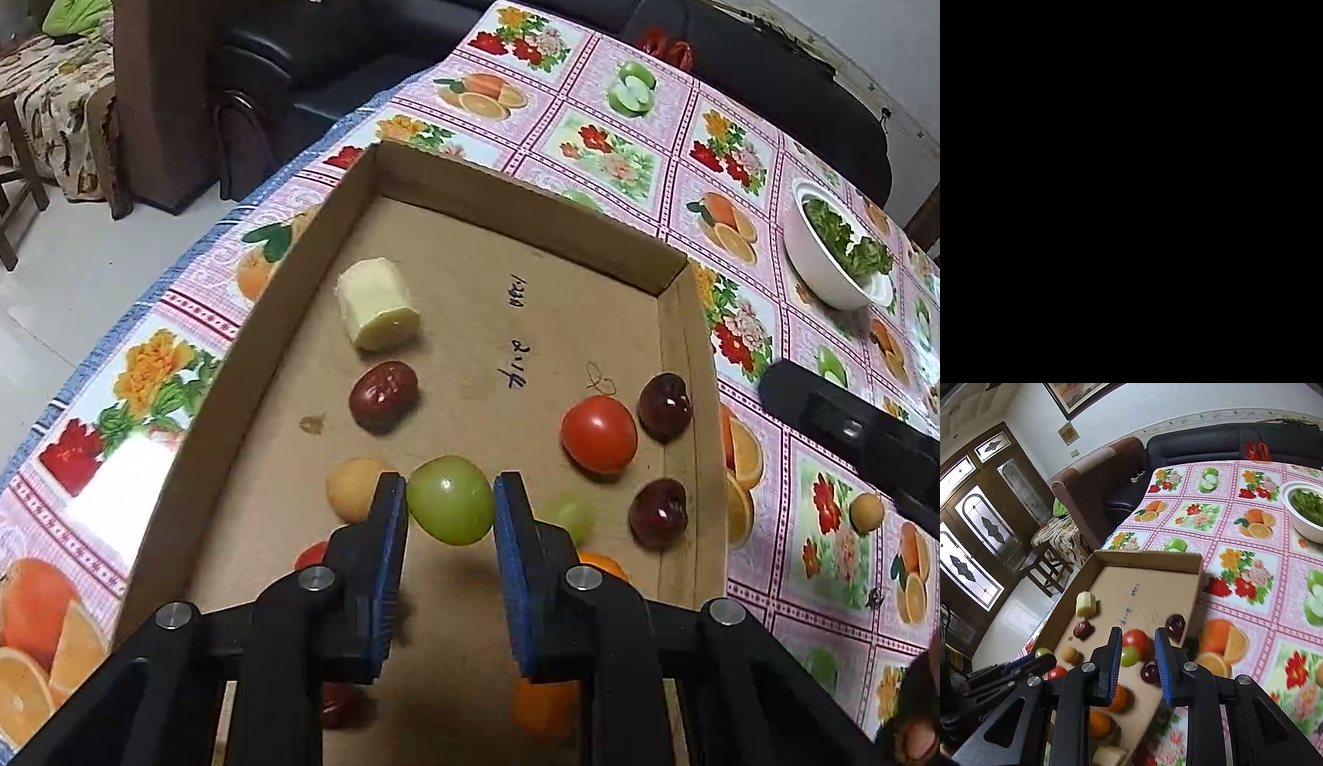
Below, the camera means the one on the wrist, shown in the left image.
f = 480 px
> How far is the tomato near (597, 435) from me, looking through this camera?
0.19 metres
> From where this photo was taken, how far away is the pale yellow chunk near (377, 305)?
0.19 metres
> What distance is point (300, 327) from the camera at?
0.21 metres
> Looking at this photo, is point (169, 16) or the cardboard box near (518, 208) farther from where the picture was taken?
point (169, 16)
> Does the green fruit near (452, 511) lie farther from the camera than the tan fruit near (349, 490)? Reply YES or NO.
NO
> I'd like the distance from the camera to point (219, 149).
1.13 metres
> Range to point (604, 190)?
0.34 metres
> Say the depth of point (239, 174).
1.18 metres
